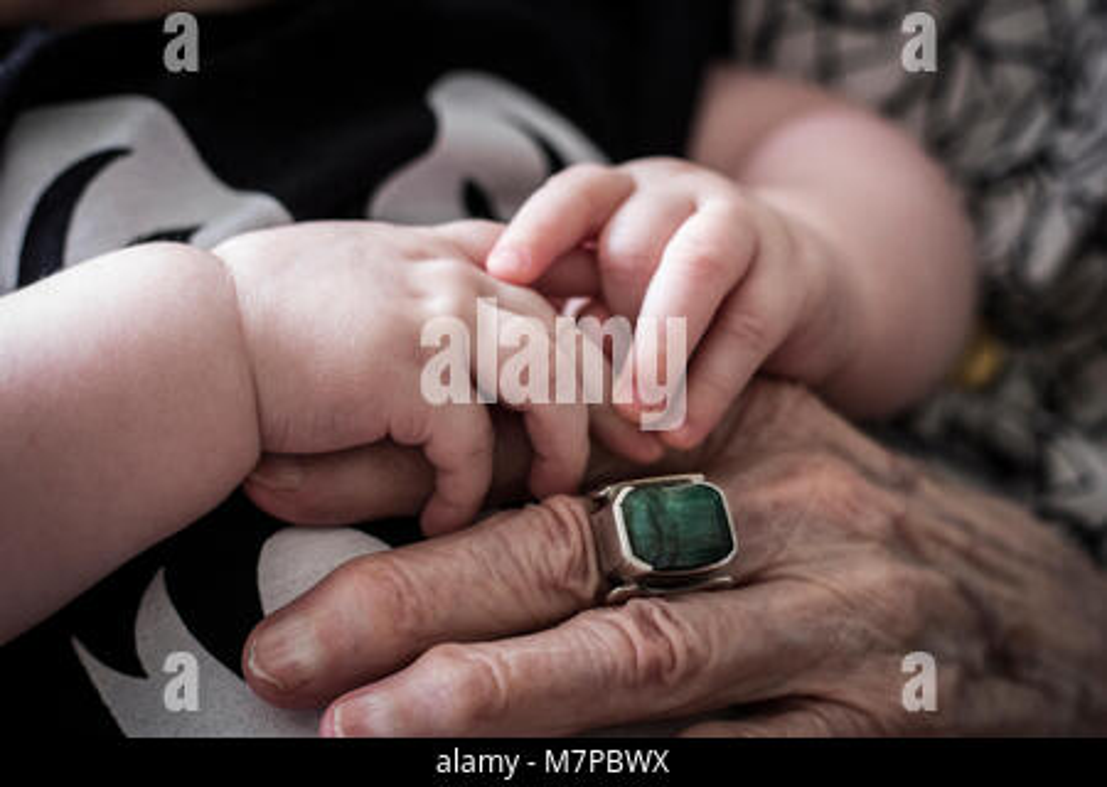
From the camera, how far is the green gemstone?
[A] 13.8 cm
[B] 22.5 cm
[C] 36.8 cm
B
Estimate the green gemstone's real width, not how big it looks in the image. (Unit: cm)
1.3 cm.
